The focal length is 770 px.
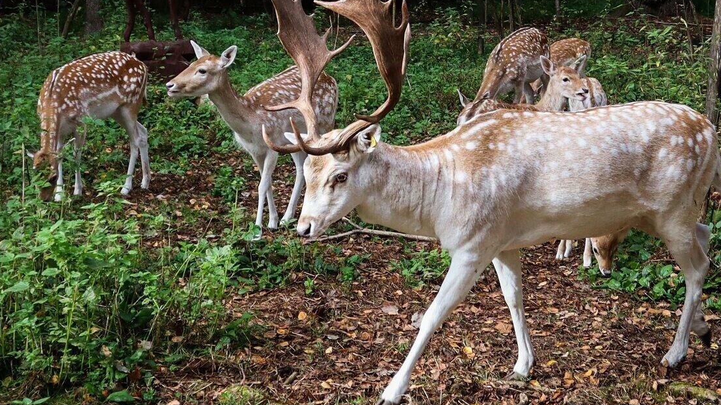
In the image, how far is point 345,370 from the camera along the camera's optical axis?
4.70m

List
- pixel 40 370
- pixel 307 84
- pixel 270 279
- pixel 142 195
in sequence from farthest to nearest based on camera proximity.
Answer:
1. pixel 142 195
2. pixel 270 279
3. pixel 307 84
4. pixel 40 370

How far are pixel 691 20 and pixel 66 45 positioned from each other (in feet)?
42.8

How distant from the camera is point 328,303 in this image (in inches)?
222

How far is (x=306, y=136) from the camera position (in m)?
4.58

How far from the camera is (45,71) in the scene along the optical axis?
10.6 metres

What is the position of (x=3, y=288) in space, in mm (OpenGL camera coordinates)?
(-1941, -467, -4196)

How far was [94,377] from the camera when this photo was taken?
13.6 ft

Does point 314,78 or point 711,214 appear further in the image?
point 711,214

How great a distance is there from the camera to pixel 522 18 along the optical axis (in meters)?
18.3

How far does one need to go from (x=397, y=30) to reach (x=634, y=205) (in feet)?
5.56

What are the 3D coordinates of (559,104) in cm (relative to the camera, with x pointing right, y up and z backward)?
(206, 101, -797)

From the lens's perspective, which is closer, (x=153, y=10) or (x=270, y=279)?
(x=270, y=279)

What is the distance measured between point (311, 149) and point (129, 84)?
5.32 metres

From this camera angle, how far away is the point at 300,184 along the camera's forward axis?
7586 mm

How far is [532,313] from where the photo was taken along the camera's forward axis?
18.3ft

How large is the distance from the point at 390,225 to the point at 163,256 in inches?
69.7

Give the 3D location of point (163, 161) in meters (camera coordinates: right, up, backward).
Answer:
(-2.27, 0.47, -8.84)

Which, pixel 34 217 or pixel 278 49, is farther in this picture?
pixel 278 49

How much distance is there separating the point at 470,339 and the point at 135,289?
2190 mm

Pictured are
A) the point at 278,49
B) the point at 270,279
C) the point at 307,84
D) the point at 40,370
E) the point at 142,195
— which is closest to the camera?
the point at 40,370

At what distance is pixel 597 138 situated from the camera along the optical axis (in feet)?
14.2

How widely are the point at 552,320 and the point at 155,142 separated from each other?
5.26 meters
